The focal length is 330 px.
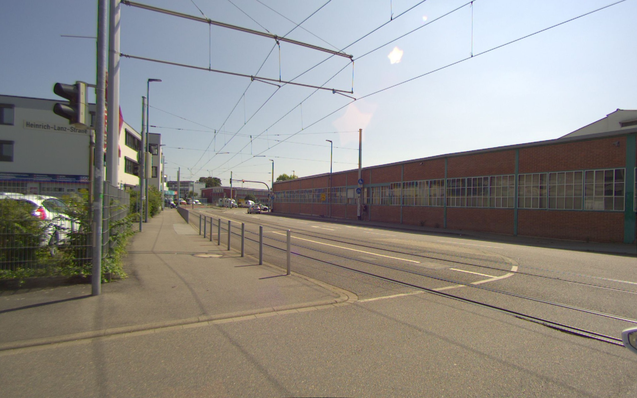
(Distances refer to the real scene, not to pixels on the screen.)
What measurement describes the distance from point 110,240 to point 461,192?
2224cm

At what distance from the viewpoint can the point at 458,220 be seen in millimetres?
23000

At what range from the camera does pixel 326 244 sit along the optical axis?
11602mm

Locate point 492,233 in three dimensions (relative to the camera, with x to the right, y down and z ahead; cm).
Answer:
(1042, 190, 1978)

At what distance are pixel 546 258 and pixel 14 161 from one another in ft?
143

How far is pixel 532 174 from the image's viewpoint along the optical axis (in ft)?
62.8

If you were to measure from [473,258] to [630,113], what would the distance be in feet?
97.4

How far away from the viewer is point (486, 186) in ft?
69.6

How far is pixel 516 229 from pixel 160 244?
1917 centimetres

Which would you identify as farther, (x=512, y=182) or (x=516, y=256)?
(x=512, y=182)

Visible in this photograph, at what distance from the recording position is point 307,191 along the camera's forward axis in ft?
157

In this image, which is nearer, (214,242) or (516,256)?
(516,256)

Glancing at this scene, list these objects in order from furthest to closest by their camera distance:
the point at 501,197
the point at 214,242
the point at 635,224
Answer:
the point at 501,197 > the point at 635,224 > the point at 214,242

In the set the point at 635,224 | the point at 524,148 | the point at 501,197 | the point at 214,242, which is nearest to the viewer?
the point at 214,242

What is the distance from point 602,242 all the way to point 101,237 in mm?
19246

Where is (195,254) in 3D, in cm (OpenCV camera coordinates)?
(-328, 134, 854)

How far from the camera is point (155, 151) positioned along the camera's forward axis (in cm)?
5193

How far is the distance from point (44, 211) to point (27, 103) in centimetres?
3526

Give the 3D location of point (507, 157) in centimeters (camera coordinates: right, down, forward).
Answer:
(1147, -262, 2006)

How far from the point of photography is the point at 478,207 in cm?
2167

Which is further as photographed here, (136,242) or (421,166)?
(421,166)

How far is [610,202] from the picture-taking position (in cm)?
1588

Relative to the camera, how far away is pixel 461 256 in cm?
963
